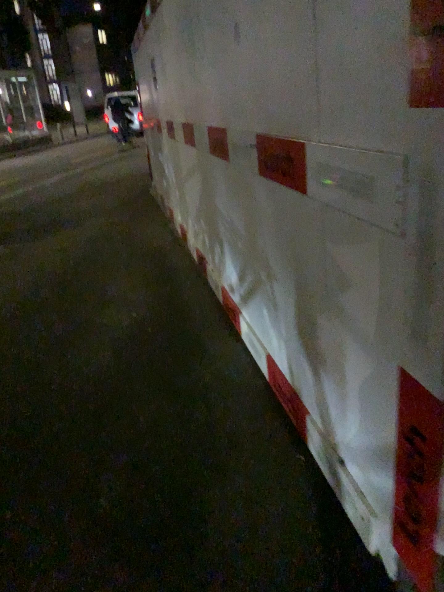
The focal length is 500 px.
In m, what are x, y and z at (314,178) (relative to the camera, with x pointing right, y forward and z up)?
(0.25, 1.33, 0.30)

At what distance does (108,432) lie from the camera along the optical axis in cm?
212

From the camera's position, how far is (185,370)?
2.53m

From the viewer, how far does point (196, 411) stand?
2.19m

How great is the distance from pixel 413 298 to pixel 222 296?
2.19 m

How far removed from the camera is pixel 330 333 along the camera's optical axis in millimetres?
1484

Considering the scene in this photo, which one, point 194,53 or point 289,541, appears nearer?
point 289,541

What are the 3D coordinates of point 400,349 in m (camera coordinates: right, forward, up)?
(0.37, 1.02, -0.12)

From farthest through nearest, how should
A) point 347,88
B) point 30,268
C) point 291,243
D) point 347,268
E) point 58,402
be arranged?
point 30,268 > point 58,402 > point 291,243 > point 347,268 > point 347,88

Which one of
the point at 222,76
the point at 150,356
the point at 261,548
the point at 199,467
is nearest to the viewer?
the point at 261,548

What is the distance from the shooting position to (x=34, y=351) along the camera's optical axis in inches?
116

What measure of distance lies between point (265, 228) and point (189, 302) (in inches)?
58.0

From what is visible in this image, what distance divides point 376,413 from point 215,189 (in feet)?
6.33

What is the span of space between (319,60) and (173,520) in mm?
1442

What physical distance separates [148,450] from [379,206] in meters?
1.42

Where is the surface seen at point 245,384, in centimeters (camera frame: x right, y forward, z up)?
(11, 235, -45)

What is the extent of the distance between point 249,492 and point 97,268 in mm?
3075

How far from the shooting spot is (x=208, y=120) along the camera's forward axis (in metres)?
2.70

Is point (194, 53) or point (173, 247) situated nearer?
point (194, 53)

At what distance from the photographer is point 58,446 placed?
6.81 feet

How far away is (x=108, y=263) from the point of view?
4.48m

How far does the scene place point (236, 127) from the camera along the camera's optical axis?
83.5 inches

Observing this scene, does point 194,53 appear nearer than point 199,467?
No
